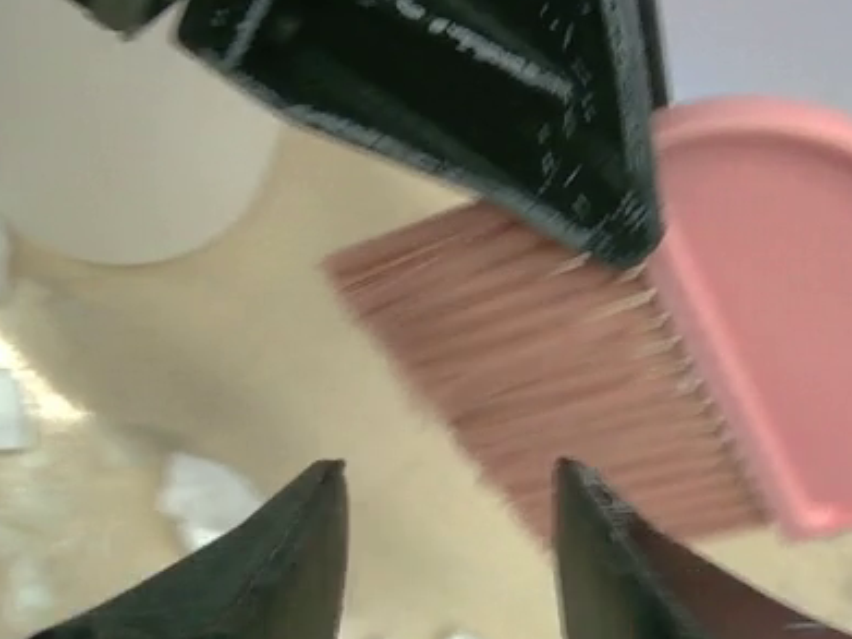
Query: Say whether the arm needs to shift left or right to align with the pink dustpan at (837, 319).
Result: Right, that's it.
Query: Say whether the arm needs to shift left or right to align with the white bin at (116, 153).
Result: Left, that's it.
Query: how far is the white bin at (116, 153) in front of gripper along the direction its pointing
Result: About 195 millimeters, forward only.
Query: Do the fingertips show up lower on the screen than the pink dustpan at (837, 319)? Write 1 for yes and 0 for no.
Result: 1.
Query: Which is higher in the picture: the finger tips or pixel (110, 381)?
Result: Pixel (110, 381) is higher in the picture.
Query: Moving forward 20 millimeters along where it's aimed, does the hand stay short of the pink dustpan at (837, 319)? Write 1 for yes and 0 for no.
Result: 1
